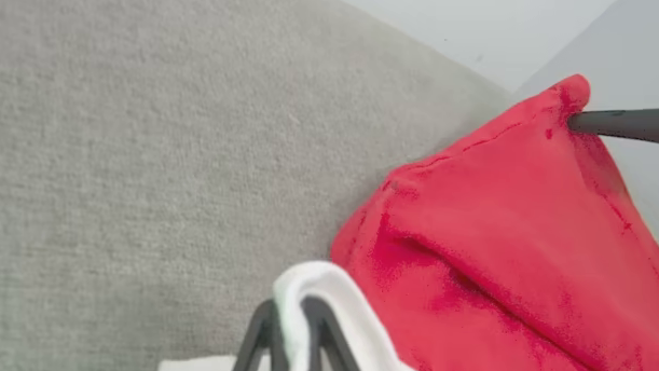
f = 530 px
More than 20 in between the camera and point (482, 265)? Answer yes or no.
No
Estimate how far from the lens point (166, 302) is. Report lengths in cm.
13.8 cm
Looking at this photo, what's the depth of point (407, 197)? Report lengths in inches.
8.5 in
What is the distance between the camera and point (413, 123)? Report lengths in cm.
29.3 cm
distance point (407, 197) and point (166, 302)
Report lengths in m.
0.110 m
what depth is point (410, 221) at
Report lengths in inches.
8.0 in
